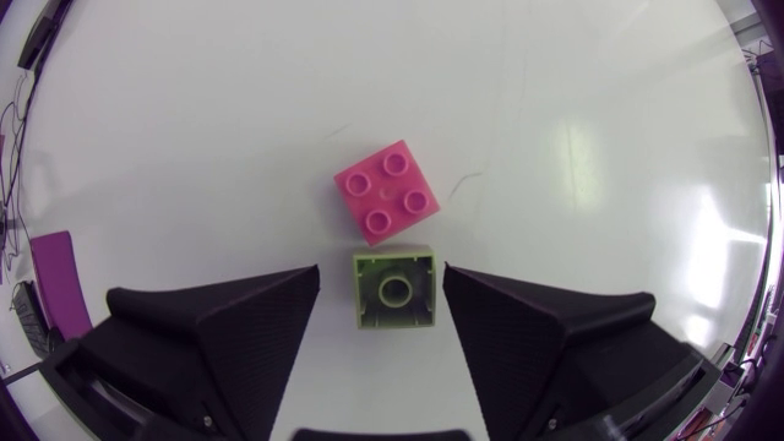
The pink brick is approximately 31 millimeters in width.
